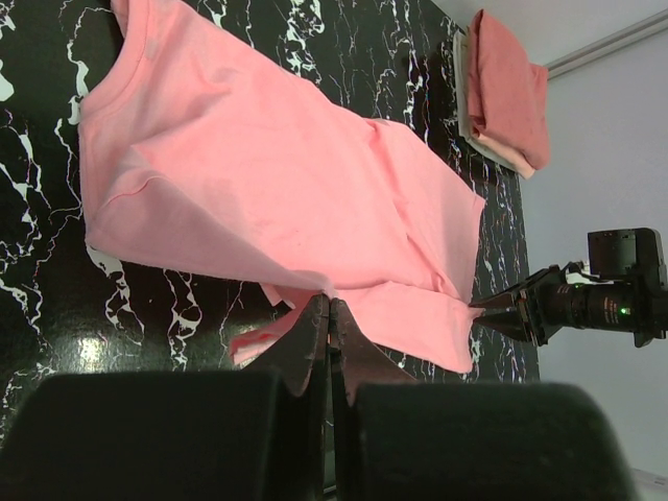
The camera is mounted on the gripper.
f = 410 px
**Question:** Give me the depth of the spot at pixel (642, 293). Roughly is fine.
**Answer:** Around 46 cm.

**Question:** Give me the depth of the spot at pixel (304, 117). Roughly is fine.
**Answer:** Around 44 cm.

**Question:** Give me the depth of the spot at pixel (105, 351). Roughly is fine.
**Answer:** Around 29 cm.

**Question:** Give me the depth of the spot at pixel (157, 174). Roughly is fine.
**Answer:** Around 31 cm.

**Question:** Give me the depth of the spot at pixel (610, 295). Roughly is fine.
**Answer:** Around 48 cm.

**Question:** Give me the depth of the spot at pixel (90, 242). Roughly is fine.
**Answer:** Around 28 cm.

